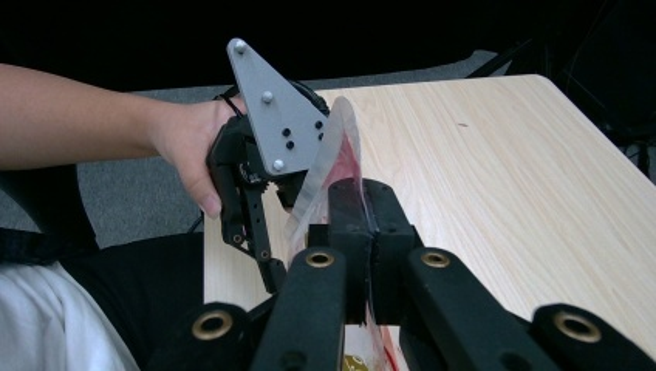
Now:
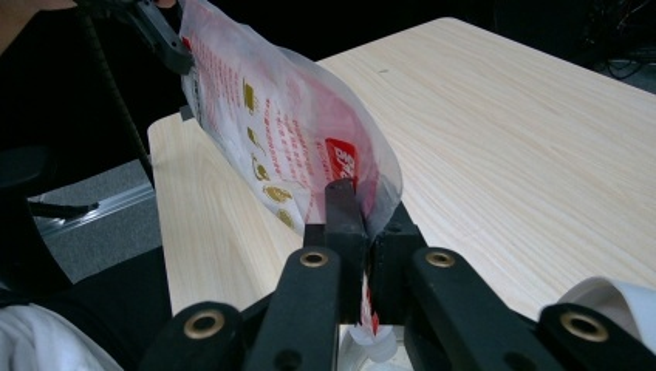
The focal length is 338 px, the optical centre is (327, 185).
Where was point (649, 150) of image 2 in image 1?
out of view
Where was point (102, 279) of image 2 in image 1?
[130, 256]
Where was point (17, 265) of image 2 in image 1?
[50, 212]
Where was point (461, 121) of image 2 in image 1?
[528, 221]
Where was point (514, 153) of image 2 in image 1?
[571, 282]
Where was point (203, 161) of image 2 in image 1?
hidden
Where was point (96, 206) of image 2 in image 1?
hidden
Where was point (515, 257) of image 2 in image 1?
out of view
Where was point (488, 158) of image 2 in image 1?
[544, 278]
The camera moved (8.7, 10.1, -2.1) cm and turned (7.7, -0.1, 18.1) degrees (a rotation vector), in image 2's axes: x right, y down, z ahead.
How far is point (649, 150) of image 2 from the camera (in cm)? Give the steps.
In image 1: out of view, so can't triangulate
Depth: about 35.1 cm
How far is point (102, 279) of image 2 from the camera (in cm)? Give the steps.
In image 1: (130, 256)
Lens distortion: small
Without the rotation = (130, 256) rotated by (-7.7, 0.1, -18.1) degrees = (161, 366)
Parallax in y = 366 - 279 = 87 px
Pixels from centre = 366 - 185 = 181 px
Depth = (focal length * move down - pixels from centre * move ahead) / parallax = (338 * 10.1 - 181 * (-2.1)) / 87 = (3413.8 - (-380.1)) / 87 = 3793.9 / 87 = 43.6 cm
